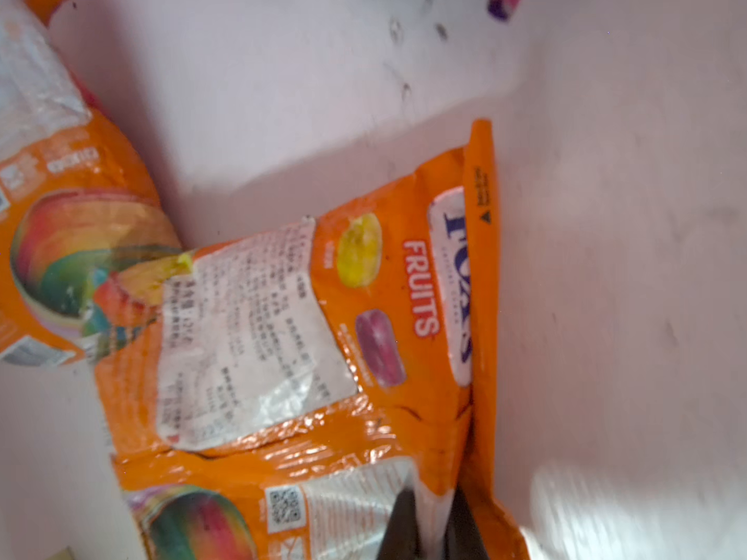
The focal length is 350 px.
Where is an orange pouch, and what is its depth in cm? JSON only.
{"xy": [54, 217], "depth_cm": 12.8}
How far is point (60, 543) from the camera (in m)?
0.237
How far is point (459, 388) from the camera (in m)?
0.081
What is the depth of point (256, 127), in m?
0.124
